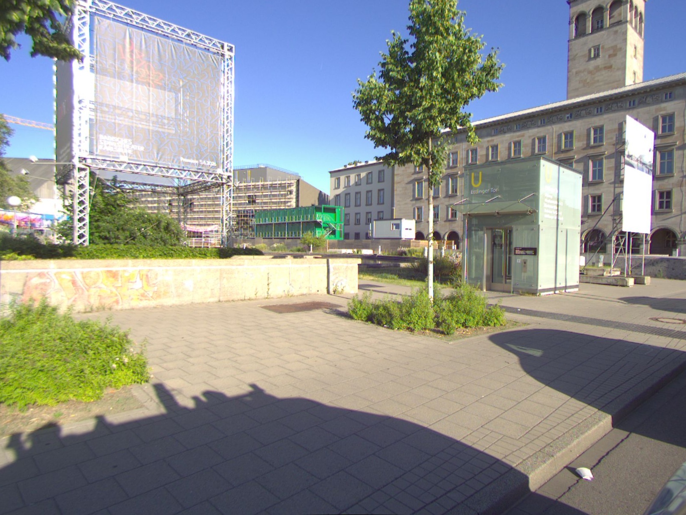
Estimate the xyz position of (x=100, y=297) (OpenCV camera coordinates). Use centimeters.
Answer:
(-451, 71, 805)

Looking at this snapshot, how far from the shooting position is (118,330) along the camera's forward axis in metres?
6.36

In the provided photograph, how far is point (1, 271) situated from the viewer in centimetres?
709

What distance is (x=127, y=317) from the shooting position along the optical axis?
739 cm

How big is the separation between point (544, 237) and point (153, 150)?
13291 millimetres

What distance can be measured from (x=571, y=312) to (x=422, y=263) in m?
10.1

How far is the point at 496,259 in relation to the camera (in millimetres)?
15082

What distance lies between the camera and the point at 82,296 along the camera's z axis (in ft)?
25.8

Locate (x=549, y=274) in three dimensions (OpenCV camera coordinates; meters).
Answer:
(6.64, 0.52, 13.49)

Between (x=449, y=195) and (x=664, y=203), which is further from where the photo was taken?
(x=449, y=195)

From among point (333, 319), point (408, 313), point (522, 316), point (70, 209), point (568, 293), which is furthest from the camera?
point (70, 209)

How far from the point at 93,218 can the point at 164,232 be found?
241 centimetres

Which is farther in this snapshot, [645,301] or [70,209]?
[70,209]

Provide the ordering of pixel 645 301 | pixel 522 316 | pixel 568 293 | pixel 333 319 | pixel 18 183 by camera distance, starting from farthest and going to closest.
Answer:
pixel 18 183
pixel 568 293
pixel 645 301
pixel 522 316
pixel 333 319

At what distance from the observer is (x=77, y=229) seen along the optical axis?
44.1ft

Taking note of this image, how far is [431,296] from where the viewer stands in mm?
8281

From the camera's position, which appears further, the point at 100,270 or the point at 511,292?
the point at 511,292

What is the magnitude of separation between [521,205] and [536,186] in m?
0.70

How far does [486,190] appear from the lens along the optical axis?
14.5 metres

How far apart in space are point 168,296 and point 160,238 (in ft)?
24.7

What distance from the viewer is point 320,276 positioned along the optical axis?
11330mm

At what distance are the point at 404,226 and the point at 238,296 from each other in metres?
54.2

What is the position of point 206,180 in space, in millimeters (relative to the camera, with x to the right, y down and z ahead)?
(-5191, -2831, 16383)
